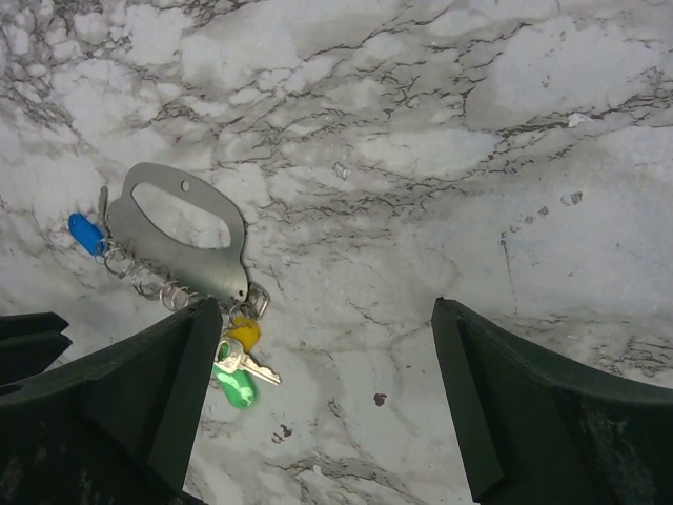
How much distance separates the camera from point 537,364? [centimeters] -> 8.3 cm
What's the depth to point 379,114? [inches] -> 9.1 in
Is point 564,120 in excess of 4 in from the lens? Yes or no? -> yes
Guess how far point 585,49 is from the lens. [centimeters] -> 18.7 cm
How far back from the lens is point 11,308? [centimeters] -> 41.5 cm
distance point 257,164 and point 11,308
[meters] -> 0.336 m
